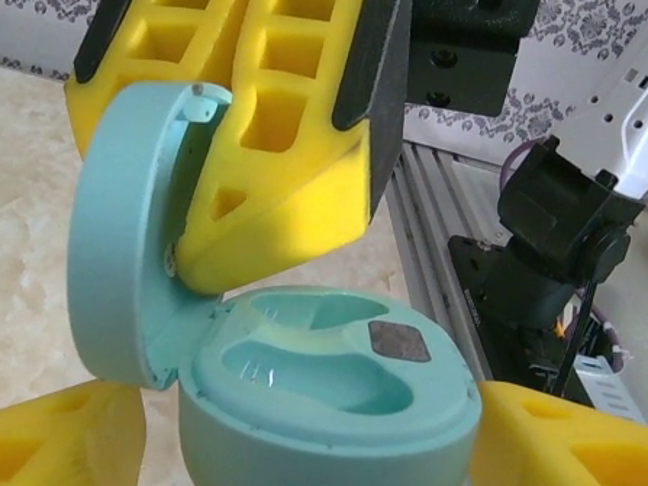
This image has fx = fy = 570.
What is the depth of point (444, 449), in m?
0.07
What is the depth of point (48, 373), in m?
0.31
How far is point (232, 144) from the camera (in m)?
0.09
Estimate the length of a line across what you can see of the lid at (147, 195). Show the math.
Actual size ~ 4.0 cm
Edges: (137, 385), (154, 82)
Size in the image = sqrt((154 - 137)**2 + (385 - 82)**2) = 303 px
